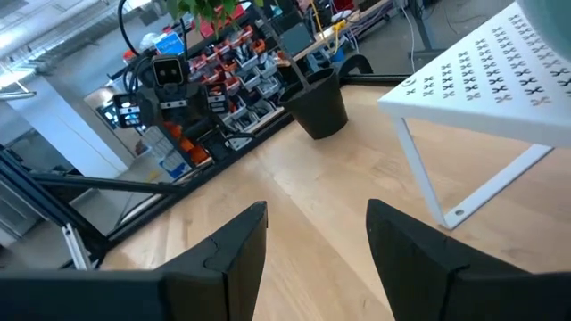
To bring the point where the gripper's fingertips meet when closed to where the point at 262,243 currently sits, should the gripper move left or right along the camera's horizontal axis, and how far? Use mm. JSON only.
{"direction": "left", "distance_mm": 18}

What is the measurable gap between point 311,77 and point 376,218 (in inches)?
21.08

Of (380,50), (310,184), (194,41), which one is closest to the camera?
(310,184)

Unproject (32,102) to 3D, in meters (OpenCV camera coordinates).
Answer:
(-3.667, -0.852, 4.129)

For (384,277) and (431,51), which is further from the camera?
(431,51)

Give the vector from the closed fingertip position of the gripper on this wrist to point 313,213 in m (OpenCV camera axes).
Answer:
(0.025, 0.049, 0.268)

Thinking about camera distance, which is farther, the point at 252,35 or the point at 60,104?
the point at 60,104

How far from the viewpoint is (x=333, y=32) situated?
225.9 cm

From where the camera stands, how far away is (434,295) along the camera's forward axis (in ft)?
0.21

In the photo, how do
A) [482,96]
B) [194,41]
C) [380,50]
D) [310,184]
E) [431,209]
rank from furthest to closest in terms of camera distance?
[380,50] → [194,41] → [310,184] → [431,209] → [482,96]

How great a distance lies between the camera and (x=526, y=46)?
161mm

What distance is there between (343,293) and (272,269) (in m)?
0.10

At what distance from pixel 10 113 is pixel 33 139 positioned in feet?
1.42

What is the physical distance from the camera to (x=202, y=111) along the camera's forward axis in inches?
19.98

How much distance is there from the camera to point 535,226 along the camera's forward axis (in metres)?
0.22

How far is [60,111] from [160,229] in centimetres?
484.3

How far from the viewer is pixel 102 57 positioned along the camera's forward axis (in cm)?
431.1

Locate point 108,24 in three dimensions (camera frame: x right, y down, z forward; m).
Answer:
(-2.647, -2.043, 4.249)

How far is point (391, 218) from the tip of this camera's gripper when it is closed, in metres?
0.03

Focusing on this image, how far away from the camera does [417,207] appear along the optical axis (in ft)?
0.96

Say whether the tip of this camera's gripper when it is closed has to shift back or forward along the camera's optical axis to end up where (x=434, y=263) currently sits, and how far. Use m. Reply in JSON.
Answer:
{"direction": "back", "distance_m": 0.045}

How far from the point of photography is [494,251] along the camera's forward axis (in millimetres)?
219

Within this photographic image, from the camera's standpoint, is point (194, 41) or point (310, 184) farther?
point (194, 41)

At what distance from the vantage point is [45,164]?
432.8 centimetres

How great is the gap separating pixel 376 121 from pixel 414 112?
1.067 feet

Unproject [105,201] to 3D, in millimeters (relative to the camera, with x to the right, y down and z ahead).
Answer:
(-2525, 558, 4005)

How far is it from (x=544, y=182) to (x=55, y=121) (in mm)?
5462
